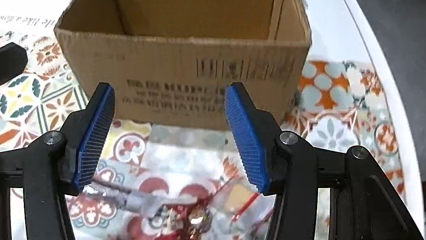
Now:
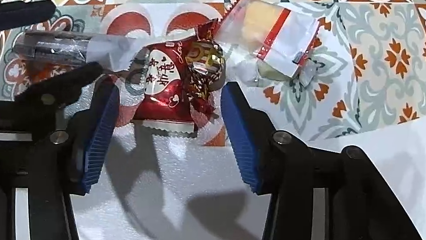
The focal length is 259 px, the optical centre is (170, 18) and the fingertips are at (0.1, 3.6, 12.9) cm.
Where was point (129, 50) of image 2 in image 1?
[154, 204]
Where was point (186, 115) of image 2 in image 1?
out of view
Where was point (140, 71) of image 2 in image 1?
[158, 215]
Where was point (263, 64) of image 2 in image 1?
[234, 223]
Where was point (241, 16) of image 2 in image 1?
[228, 192]
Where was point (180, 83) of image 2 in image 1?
[182, 230]
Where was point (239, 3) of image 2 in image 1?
[229, 182]
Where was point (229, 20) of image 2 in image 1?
[220, 193]
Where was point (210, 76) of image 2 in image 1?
[201, 228]
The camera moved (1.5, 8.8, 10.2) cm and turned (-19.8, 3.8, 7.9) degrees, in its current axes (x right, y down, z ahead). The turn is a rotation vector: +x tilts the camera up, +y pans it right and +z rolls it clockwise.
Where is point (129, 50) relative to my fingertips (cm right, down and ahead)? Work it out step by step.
Same point in image 1: (154, 204)
Lens distortion: too large to triangulate
Depth by eye ≈ 16.3 cm
Right of the camera = (x - centre x) * depth / focal length = (129 - 170) * 16.3 / 259 = -2.6 cm
Down from the camera = (y - centre y) * depth / focal length = (50 - 18) * 16.3 / 259 = 2.0 cm
Offset = (right, down, depth) - fingertips = (-2.6, 2.0, 16.3) - (0.1, 3.6, 12.9) = (-2.7, -1.6, 3.4) cm
If I closed now, would that point be between the fingertips? no
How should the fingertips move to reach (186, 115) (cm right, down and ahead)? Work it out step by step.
Same point in image 1: out of view, so can't triangulate
Depth by eye ≈ 13.5 cm
Right of the camera ≈ 0.9 cm
Down from the camera ≈ 5.3 cm
Offset = (right, down, depth) - fingertips = (0.9, 5.3, 13.5) - (0.1, 3.6, 12.9) = (0.8, 1.7, 0.6) cm
If I closed now, would that point be between the fingertips? maybe
